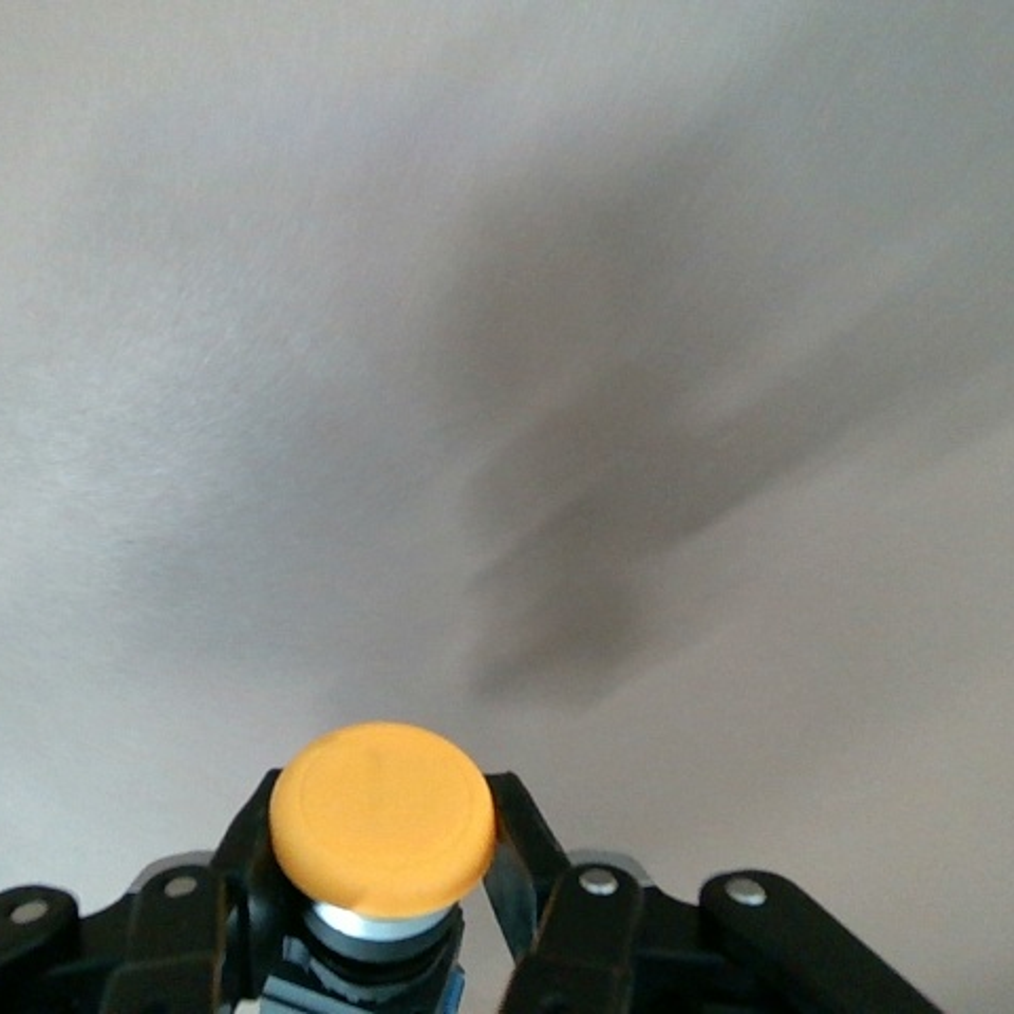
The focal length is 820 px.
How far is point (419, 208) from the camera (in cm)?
17.0
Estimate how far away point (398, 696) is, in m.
0.239
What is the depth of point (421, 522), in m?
0.208
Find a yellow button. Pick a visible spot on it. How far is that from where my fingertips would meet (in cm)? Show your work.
Where the fingertips would meet: pixel (395, 807), depth ≈ 16.4 cm
Yellow button: pixel (381, 812), depth ≈ 13.8 cm
Ahead = object depth - fingertip depth = 13.8 - 16.4 = -2.6 cm
Right of the fingertips ≈ -0.1 cm
Down from the fingertips ≈ -0.9 cm
Distance = √(ahead² + right² + down²) = √((-2.6)² + (-0.1)² + (-0.9)²) = 2.8 cm
